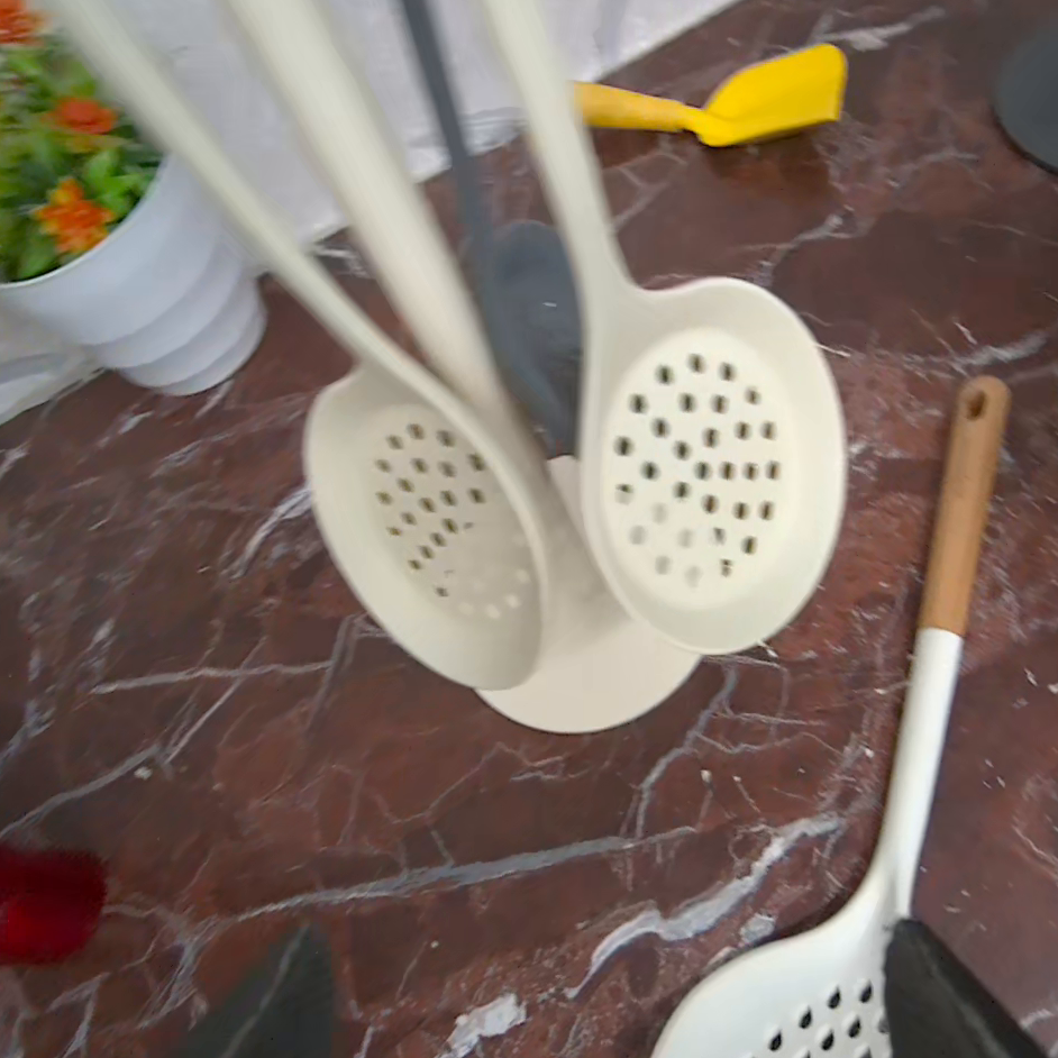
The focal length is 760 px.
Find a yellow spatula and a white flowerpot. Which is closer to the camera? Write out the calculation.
Yellow spatula: pixel (780, 96), depth ≈ 47.7 cm
White flowerpot: pixel (158, 297), depth ≈ 42.2 cm
Comparison: 42.2 < 47.7
Closer to the camera: white flowerpot
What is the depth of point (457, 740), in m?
0.35
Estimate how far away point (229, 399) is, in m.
0.49
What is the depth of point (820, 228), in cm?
44.5
